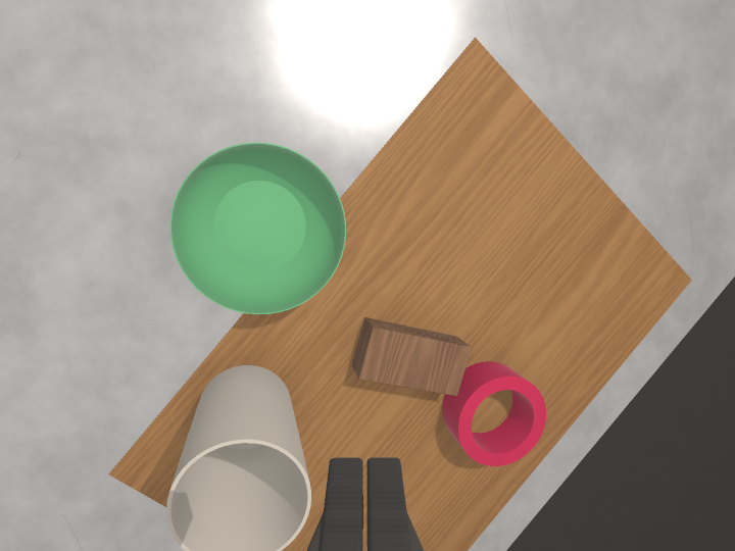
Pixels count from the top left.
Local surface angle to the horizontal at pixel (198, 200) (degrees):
48
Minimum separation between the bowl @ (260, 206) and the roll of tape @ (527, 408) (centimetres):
20.4
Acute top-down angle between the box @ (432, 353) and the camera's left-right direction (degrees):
15
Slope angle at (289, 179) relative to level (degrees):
40
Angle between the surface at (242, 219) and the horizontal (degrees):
0
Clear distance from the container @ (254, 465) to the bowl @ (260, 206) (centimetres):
6.9
